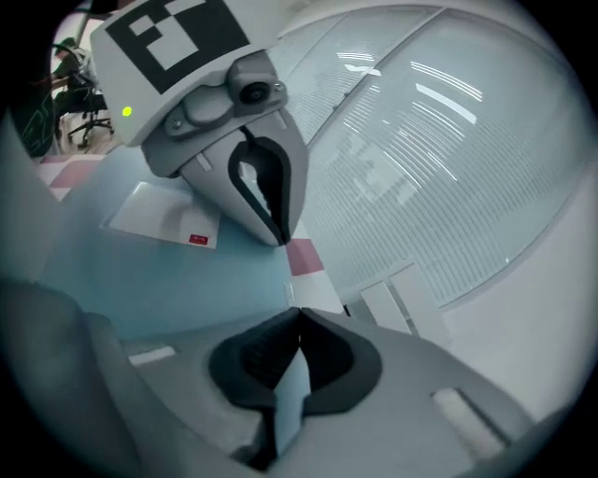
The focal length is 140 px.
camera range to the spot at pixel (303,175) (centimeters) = 11.1
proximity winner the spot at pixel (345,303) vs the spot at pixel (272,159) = spot at pixel (272,159)
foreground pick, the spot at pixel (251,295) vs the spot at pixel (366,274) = spot at pixel (251,295)
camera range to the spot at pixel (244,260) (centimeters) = 12.0
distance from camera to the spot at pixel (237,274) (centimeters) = 11.0
